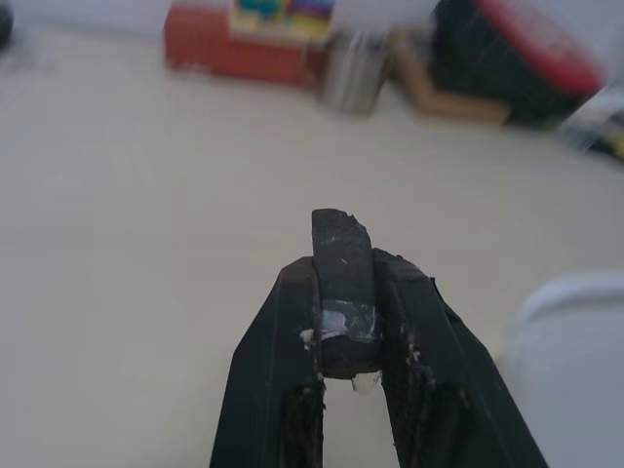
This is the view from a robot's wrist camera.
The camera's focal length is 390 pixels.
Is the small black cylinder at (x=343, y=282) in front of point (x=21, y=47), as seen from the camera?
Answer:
Yes.
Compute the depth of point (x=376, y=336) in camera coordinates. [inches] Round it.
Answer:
3
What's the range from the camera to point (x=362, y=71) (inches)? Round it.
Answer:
16
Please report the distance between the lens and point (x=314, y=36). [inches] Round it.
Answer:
17
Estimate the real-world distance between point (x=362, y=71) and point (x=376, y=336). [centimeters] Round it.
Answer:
38
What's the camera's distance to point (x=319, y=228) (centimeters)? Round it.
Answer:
9
